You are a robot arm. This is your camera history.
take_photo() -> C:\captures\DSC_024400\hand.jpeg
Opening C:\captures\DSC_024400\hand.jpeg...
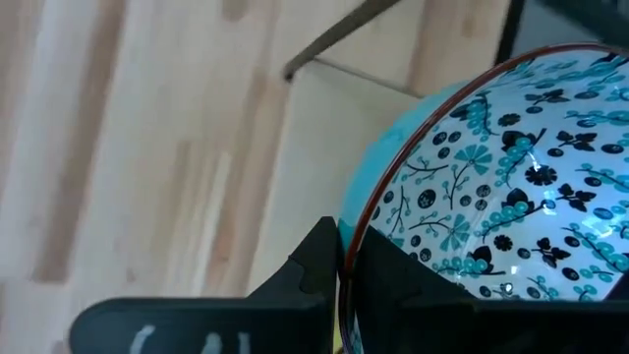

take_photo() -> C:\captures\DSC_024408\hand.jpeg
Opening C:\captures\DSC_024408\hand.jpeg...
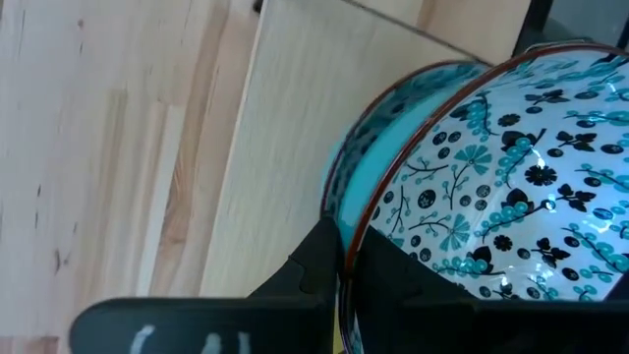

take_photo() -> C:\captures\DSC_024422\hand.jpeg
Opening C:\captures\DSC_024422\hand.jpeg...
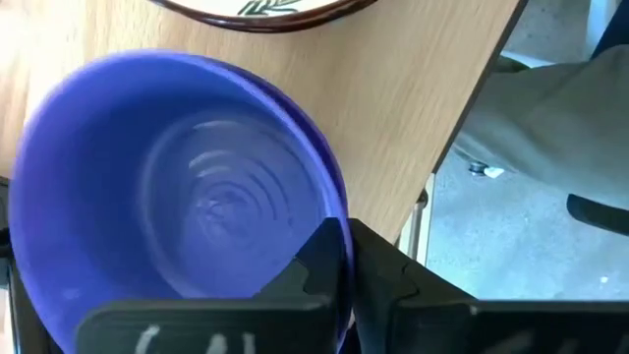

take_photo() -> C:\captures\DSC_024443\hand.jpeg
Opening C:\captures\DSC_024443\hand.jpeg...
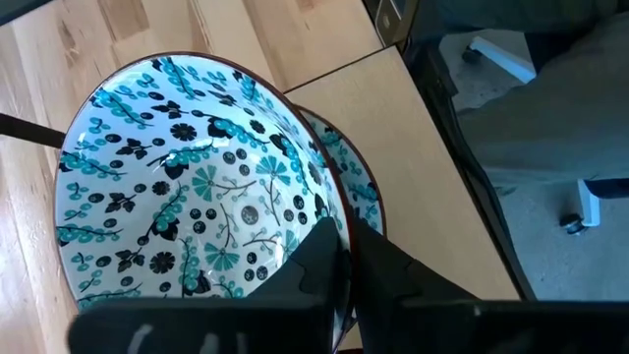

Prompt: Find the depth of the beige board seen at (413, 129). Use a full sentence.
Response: From where the picture was taken, the beige board seen at (413, 129) is about 20.7 cm away.

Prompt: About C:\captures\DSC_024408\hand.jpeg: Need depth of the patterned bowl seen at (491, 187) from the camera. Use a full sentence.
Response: Looking through the camera, the patterned bowl seen at (491, 187) is about 14.0 cm away.

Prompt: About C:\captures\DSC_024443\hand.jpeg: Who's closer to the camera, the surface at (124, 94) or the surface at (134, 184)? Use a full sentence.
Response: When the surface at (124, 94) and the surface at (134, 184) are compared by distance to the camera, the closer is the surface at (124, 94).

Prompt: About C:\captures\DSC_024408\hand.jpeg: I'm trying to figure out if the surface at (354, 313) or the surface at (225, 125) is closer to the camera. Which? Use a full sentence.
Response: Comparing the surface at (354, 313) and the surface at (225, 125), the smaller distance from the camera belongs to the surface at (354, 313).

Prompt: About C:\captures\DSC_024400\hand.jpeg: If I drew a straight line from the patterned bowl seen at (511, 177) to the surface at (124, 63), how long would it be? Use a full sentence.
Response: The surface at (124, 63) lies at a distance from the patterned bowl seen at (511, 177) of about 23.1 cm.

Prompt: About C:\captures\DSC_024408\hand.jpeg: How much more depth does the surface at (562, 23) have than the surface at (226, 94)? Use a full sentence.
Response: Subtracting the depth of the surface at (226, 94) from that of the surface at (562, 23) gives 7.5 cm.

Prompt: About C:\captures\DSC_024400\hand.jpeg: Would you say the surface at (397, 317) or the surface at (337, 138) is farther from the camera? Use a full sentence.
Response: Of the surface at (397, 317) and the surface at (337, 138), the more distant from the viewpoint is the surface at (337, 138).

